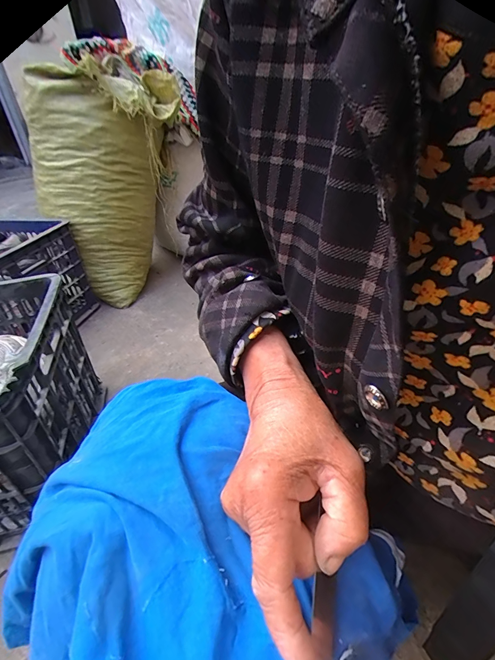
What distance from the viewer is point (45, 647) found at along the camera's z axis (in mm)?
197

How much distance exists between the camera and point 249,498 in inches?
6.31

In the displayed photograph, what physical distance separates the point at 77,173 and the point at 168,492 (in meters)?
0.952

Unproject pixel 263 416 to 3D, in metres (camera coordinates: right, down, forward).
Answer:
(0.009, 0.050, 0.200)

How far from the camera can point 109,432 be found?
0.761 feet

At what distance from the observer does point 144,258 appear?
1100 millimetres

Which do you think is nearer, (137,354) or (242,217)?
(242,217)

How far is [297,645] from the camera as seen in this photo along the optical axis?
14.5 cm

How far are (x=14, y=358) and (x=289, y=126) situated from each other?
50.8cm

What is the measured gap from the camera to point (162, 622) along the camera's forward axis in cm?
17.3

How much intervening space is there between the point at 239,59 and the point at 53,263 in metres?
0.868

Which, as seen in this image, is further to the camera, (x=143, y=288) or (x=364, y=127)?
(x=143, y=288)

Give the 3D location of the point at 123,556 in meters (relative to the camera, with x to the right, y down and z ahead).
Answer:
(-0.066, 0.121, 0.185)

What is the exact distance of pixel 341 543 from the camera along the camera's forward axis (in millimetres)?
162

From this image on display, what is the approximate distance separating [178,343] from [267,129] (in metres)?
0.751

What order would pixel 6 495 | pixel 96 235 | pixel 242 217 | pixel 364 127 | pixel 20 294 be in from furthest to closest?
pixel 96 235
pixel 20 294
pixel 6 495
pixel 242 217
pixel 364 127

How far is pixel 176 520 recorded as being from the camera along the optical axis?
0.615 ft

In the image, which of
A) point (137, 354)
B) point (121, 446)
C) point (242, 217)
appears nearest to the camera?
point (121, 446)

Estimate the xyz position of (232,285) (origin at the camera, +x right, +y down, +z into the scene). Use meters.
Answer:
(-0.012, -0.035, 0.272)

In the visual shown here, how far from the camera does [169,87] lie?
2.855 feet

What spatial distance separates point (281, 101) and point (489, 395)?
18.0cm

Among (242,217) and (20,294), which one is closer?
(242,217)

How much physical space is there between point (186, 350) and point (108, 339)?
232 millimetres
